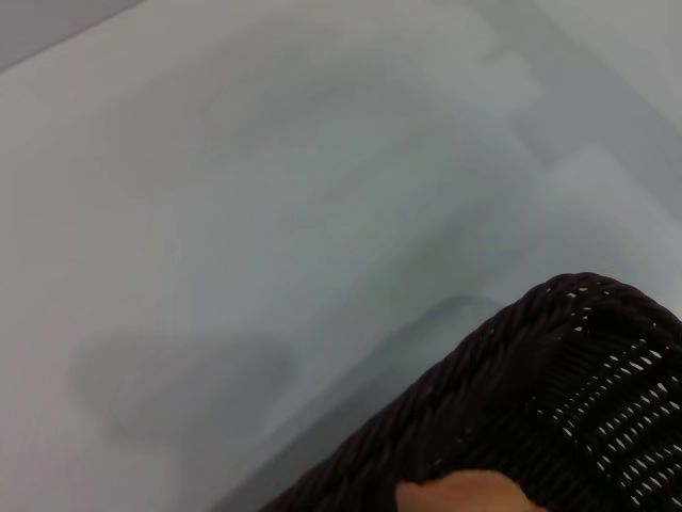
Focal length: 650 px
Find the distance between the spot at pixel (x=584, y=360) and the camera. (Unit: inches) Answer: The camera is 13.0 inches from the spot at pixel (x=584, y=360).
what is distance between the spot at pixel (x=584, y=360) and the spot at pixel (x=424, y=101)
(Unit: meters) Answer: Estimated: 0.216 meters.
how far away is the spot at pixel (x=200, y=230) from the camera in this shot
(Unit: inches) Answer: Approximately 16.1 inches.
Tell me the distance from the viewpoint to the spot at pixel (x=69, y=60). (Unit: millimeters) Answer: The camera is 461 millimeters from the spot at pixel (x=69, y=60).
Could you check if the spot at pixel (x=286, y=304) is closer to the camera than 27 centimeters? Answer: no
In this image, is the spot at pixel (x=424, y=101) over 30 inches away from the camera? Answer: no
